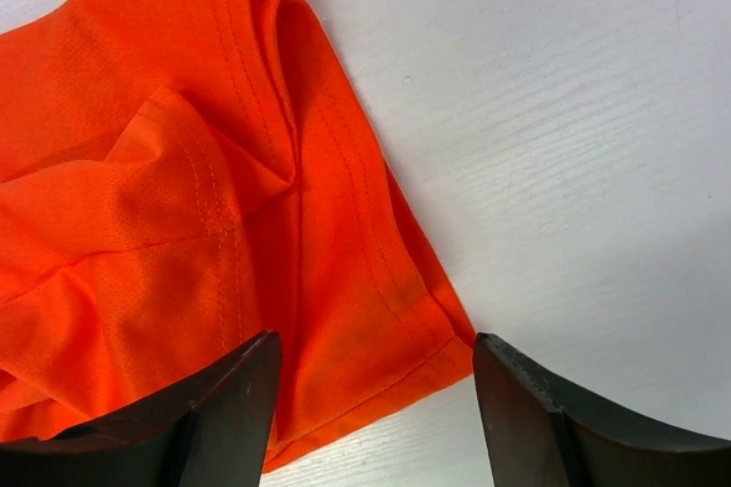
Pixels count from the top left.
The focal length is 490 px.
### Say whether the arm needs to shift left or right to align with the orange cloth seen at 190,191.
Easy: left.

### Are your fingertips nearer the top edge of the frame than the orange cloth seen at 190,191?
No.

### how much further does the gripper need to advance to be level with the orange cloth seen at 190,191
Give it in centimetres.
About 4.8 centimetres.

